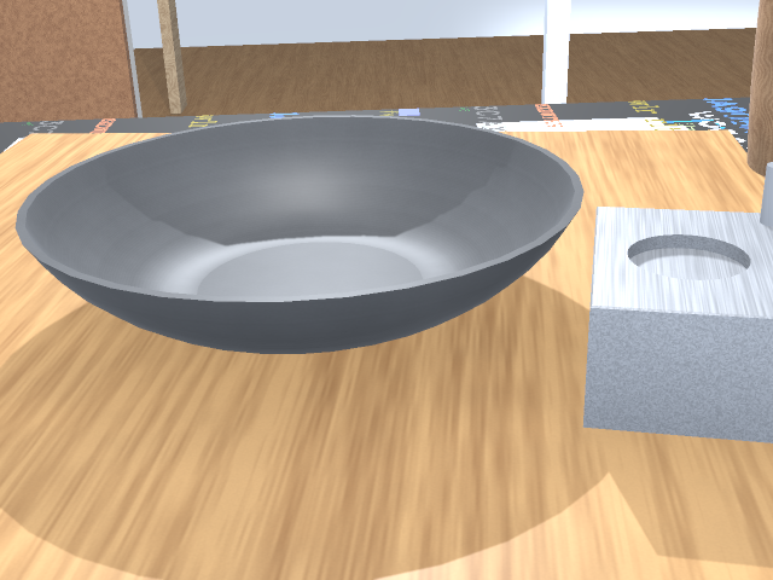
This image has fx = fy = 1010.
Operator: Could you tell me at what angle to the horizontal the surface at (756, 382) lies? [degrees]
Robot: 90°
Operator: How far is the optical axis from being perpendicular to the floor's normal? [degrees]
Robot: 24°
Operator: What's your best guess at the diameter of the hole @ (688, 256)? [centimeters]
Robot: 3.4 centimetres
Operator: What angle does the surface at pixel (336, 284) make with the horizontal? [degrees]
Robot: 0°
